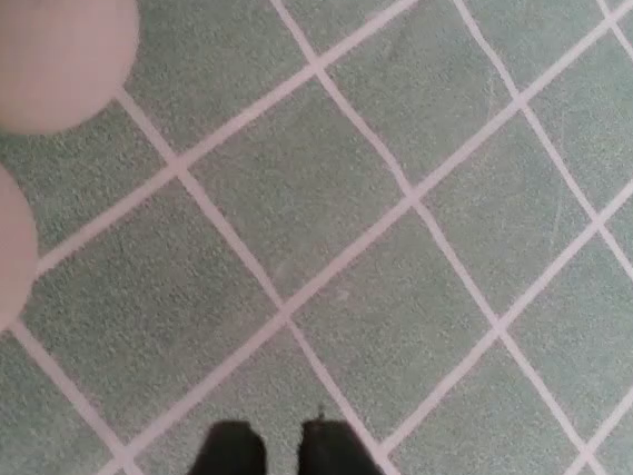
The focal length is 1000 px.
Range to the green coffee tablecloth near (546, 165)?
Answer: approx. 0.265 meters
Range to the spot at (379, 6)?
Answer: approx. 0.247 meters
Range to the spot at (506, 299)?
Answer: approx. 0.249 meters
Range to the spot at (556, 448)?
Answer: approx. 0.248 meters
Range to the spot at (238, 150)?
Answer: approx. 0.217 meters
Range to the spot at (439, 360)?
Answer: approx. 0.235 meters
